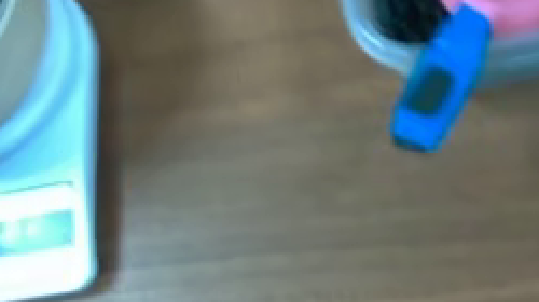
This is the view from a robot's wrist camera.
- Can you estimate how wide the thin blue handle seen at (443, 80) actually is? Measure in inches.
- 1.1in
